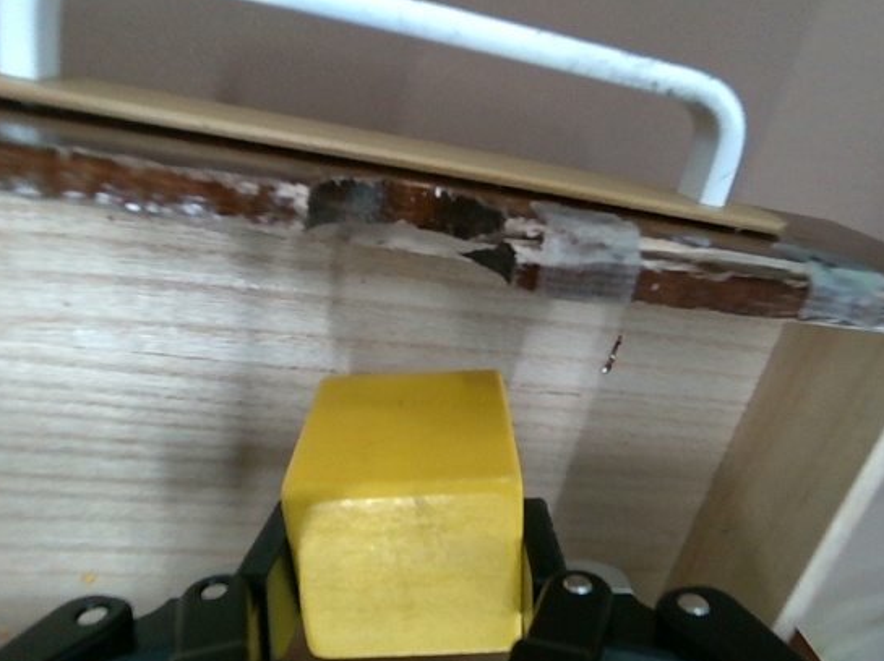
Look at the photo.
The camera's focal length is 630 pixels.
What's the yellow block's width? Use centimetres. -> 4.7
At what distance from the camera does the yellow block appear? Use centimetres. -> 12.6
